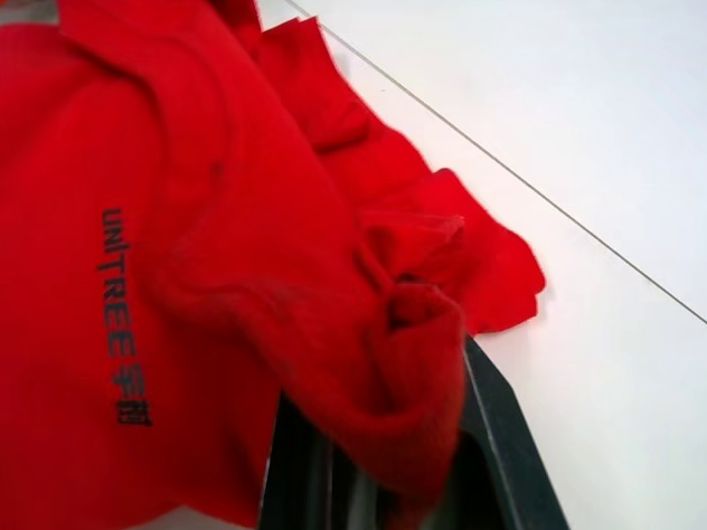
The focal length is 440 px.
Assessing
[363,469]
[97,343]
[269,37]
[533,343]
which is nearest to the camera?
[363,469]

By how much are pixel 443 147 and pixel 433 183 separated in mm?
58

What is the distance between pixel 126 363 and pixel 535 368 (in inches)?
4.82

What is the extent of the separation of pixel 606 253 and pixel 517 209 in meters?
0.04

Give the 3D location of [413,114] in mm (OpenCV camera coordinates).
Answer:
(33, -83, 242)

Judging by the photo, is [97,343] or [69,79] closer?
[97,343]

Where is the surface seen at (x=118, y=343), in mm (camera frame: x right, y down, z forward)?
(-59, 20, 110)

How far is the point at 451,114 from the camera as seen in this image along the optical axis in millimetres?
245

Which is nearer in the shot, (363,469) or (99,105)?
(363,469)

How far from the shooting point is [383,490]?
0.06 m

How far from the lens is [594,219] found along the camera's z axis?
0.20 meters

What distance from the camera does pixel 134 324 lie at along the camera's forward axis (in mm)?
110

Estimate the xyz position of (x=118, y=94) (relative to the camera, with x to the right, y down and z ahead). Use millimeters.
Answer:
(-85, -62, 157)

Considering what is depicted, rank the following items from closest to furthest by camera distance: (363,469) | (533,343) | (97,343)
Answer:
(363,469)
(97,343)
(533,343)

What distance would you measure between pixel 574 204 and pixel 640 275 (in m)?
0.04

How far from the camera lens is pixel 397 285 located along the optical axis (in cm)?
7.9

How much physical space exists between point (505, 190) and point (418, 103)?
0.08 m

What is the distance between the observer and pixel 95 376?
0.354ft

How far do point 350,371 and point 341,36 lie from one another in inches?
11.55

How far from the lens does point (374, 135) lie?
196 millimetres

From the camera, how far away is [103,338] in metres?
0.11

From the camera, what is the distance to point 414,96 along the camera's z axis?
0.841 ft
